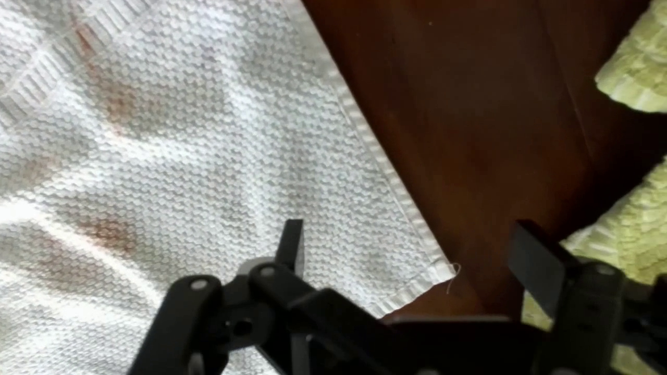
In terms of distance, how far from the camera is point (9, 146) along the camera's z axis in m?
0.193

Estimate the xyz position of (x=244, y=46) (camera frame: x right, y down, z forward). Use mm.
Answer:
(-40, -64, 171)

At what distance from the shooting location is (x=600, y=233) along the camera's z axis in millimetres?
175

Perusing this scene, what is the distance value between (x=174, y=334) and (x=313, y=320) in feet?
0.106

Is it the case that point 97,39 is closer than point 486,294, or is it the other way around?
point 97,39

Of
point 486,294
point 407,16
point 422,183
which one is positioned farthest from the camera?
point 486,294

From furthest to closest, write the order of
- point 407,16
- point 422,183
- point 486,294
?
point 486,294 → point 422,183 → point 407,16

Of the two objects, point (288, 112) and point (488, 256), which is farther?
point (488, 256)

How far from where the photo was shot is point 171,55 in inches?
6.87

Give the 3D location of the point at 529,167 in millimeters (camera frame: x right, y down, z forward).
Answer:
(98, -11, 192)

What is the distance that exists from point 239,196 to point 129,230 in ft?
0.215

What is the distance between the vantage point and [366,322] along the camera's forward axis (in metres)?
0.086

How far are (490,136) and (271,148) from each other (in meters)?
0.107

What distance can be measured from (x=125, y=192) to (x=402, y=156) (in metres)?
0.145

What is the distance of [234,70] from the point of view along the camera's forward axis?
174 mm

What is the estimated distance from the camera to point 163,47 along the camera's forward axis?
0.568ft

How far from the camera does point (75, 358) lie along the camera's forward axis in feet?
0.791

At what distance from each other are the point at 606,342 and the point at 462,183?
12.2cm

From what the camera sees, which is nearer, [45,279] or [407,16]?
[407,16]

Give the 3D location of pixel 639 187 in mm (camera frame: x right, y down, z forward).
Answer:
(122, -1, 154)

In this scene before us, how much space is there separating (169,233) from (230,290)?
0.364 ft

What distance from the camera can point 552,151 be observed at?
0.189 metres

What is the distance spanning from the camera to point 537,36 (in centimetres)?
17.0
